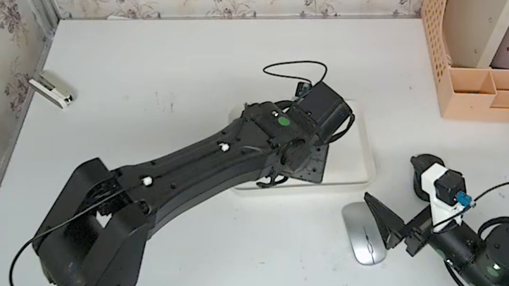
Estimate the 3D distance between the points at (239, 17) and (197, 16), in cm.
10.2
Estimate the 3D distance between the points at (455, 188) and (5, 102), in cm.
91.0
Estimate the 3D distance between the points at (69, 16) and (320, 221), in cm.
79.3
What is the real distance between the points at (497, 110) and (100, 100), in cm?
80.6
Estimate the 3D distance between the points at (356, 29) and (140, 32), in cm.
51.7
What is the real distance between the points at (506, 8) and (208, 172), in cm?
62.7
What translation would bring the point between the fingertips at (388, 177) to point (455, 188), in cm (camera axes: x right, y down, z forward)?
5.4, -1.5, -13.2
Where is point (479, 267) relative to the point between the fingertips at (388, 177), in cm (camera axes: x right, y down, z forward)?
8.4, 8.2, -13.2
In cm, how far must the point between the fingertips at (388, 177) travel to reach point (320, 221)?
20.1
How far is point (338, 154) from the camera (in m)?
0.985
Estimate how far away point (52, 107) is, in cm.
106.1
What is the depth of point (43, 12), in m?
1.209
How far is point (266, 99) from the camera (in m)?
1.076
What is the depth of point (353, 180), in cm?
95.2
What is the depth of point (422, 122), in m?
1.046
